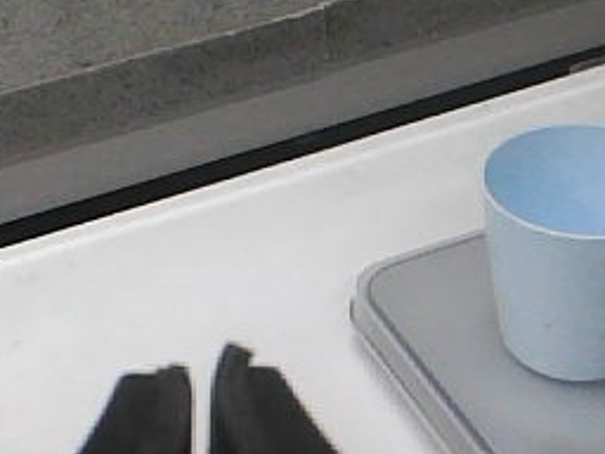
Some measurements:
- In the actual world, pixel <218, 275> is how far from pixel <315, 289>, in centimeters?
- ~5.3 centimeters
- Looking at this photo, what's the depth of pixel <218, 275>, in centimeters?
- I'd estimate 61.0 centimeters.
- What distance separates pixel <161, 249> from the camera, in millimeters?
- 629 millimeters.
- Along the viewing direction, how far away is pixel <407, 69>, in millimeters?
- Close to 703 millimeters.
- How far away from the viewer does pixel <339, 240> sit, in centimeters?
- Roughly 62.8 centimeters from the viewpoint.
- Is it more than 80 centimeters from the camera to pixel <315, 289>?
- nope
